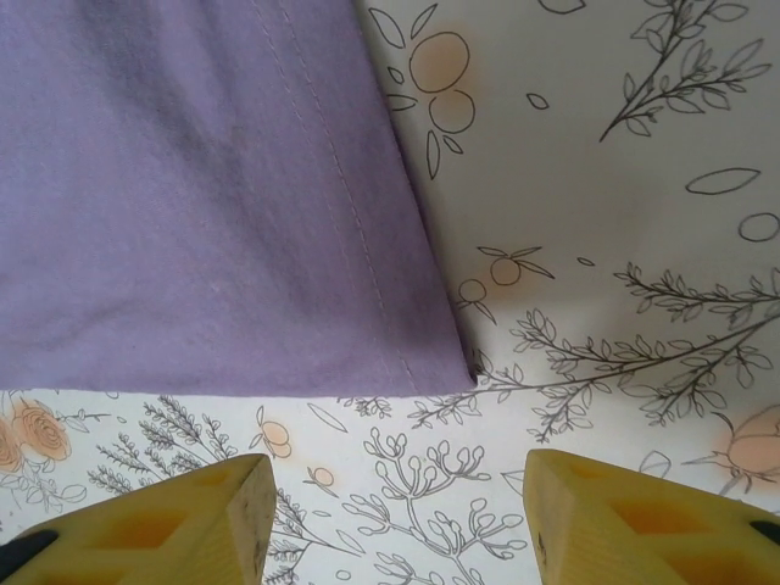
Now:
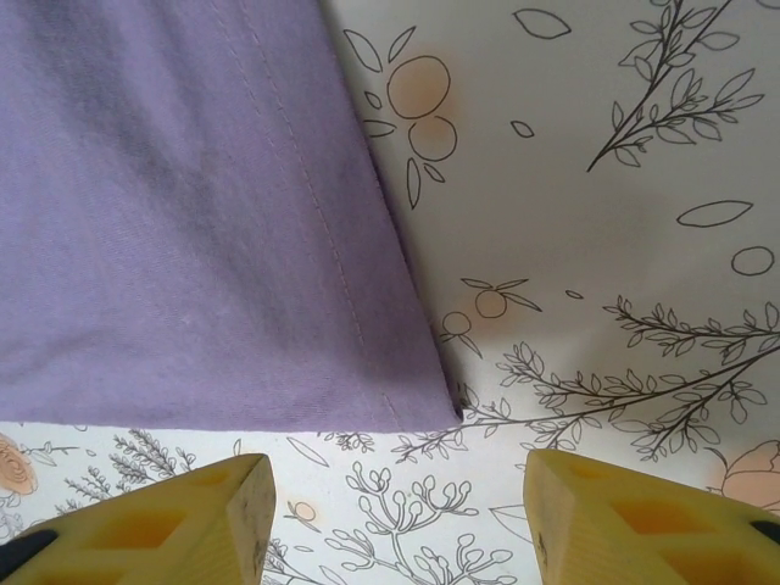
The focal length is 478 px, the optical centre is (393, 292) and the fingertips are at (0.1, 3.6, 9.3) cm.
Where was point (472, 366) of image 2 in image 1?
[486, 332]
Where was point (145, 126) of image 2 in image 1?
[181, 102]
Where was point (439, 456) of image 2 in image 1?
[453, 421]
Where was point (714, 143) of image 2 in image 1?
[723, 112]
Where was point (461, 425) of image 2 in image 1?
[475, 391]
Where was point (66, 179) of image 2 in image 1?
[106, 153]
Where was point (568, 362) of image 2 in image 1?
[579, 328]
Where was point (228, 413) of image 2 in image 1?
[252, 380]
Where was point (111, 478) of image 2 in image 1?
[140, 444]
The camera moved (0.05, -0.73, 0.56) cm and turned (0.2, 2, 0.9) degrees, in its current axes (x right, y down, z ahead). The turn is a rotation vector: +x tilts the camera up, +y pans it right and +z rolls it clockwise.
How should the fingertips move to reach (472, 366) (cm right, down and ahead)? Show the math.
In image 1: (486, 332)
Lens distortion: small
Corrected for the turn = (486, 332) rotated by (-0.2, -2, -0.9) degrees = (469, 332)
Parallax in y = 332 - 366 = -34 px
Pixels from centre = 332 - 292 = 40 px
Depth = (focal length * move down - pixels from centre * move ahead) / parallax = (478 * (-0.73) - 40 * 0.56) / (-34) = (-348.94 - 22.4) / (-34) = -371.34 / (-34) = 10.9 cm
Right of the camera = (x - centre x) * depth / focal length = (472 - 393) * 10.9 / 478 = 1.8 cm
Down from the camera = (y - centre y) * depth / focal length = (366 - 292) * 10.9 / 478 = 1.7 cm
From the fingertips = (right, down, depth) - fingertips = (1.8, 1.7, 10.9) - (0.1, 3.6, 9.3) = (1.7, -1.9, 1.6) cm
Is that point where the fingertips would close? no
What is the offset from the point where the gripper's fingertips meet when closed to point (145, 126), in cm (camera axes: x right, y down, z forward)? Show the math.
In image 1: (181, 102)
Lens distortion: small
Corrected for the turn = (181, 102) rotated by (-0.2, -2, -0.9) degrees = (158, 104)
Parallax in y = 104 - 126 = -22 px
Pixels from centre = 104 - 292 = -188 px
Depth = (focal length * move down - pixels from centre * move ahead) / parallax = (478 * (-0.73) - (-188) * 0.56) / (-22) = (-348.94 - (-105.28)) / (-22) = -243.66 / (-22) = 11.1 cm
Right of the camera = (x - centre x) * depth / focal length = (145 - 393) * 11.1 / 478 = -5.8 cm
Down from the camera = (y - centre y) * depth / focal length = (126 - 292) * 11.1 / 478 = -3.9 cm
From the fingertips = (right, down, depth) - fingertips = (-5.8, -3.9, 11.1) - (0.1, 3.6, 9.3) = (-5.9, -7.5, 1.8) cm
Is that point where the fingertips would close? no
